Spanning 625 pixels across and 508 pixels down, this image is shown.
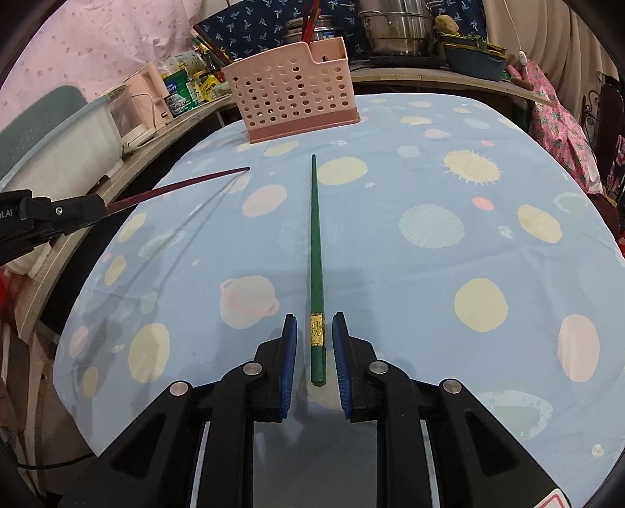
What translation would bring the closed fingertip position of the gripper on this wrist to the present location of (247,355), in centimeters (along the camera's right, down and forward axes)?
(-4.0, 1.8, 0.2)

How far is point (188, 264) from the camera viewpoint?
0.648 feet

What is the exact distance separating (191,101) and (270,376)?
1013mm

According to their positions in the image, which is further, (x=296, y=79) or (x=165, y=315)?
(x=296, y=79)

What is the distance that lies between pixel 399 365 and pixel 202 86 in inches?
47.81

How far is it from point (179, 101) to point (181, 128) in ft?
1.405

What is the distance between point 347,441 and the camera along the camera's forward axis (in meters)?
0.090

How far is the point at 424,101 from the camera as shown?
0.357 metres

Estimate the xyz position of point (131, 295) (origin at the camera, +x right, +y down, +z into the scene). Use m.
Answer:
(-0.185, 0.033, 0.193)

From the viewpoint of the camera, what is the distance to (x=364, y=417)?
64 millimetres

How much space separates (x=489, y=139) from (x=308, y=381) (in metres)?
0.342

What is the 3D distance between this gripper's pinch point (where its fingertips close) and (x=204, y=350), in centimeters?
7.5

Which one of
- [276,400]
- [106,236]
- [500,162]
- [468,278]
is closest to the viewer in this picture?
[276,400]

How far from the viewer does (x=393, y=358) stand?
11.1 centimetres

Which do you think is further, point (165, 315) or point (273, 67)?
point (273, 67)

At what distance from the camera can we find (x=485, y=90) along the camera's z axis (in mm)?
448

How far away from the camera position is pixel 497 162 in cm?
19.1

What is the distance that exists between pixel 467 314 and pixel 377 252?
0.233ft

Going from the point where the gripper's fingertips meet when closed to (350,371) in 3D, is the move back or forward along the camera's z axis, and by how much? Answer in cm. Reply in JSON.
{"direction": "back", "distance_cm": 5.2}

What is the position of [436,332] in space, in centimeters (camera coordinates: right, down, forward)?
(6.5, 3.7, 11.3)

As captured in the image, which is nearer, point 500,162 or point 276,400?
point 276,400

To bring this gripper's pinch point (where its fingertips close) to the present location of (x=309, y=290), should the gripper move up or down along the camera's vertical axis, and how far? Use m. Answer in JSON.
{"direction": "up", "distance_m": 0.019}

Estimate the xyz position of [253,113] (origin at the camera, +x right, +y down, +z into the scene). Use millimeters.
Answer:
(-96, -235, 322)

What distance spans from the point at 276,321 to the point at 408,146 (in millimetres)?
234

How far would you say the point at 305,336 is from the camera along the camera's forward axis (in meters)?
0.131

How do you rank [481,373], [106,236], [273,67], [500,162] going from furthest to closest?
[106,236], [273,67], [500,162], [481,373]

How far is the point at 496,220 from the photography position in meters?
0.147
